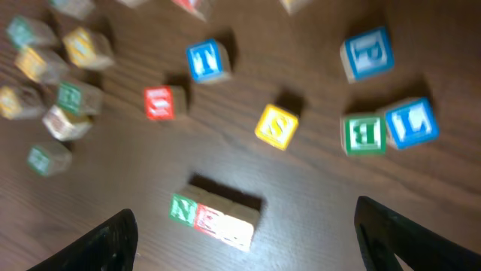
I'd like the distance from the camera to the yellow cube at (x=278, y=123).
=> 21.4 cm.
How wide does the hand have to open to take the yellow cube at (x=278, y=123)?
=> 3.1 cm.
